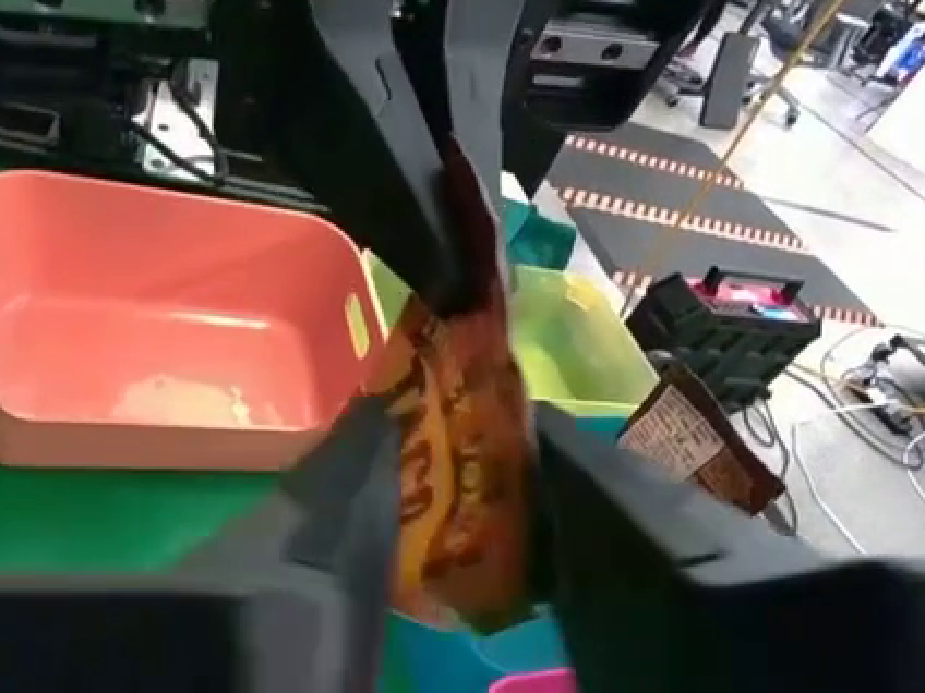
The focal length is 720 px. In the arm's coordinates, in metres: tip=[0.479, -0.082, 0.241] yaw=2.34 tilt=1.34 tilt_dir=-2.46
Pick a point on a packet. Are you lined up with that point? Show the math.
Packet: at (454, 452)
Spot straight below the gripper: (458, 435)
Offset right in the picture ≈ 0.001 m
Offset up in the picture ≈ 0.001 m
Picture right, in the arm's axes = (cos(yaw), sin(yaw)) = (cos(2.34), sin(2.34)) = (-0.696, 0.718)
Picture up, in the arm's axes = (-sin(yaw), cos(yaw)) = (-0.718, -0.696)
Move = offset right · picture right + offset up · picture up = 0.001 · (-0.696, 0.718) + 0.001 · (-0.718, -0.696) = (-0.001, 0.000) m
New position = tip + move = (0.479, -0.082) + (-0.001, 0.000) = (0.478, -0.082) m
Distance to move = √((-0.001)² + 0.000²) = 0.001 m
Lined up (within 0.02 m)? 0.001 < 0.02, so yes
